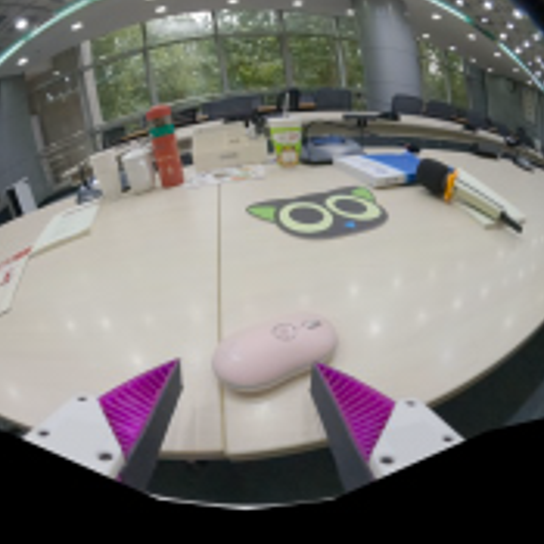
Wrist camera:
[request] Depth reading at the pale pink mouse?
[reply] 205 millimeters
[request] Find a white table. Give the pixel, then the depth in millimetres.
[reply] column 178, row 275, 338 millimeters
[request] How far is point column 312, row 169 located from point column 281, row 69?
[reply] 5265 millimeters
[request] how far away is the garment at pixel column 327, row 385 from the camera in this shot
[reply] not in view
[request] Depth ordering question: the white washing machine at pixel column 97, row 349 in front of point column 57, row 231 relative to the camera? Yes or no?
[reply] no white washing machine in view
